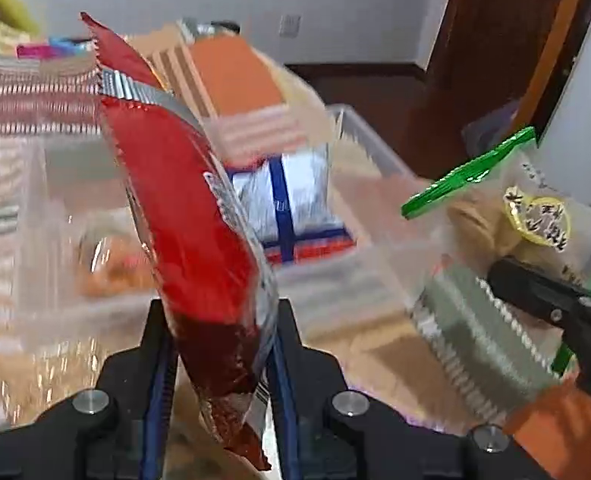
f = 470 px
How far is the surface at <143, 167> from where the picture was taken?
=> 0.071 meters
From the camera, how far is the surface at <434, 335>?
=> 0.312 meters
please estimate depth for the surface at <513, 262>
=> 0.182 meters
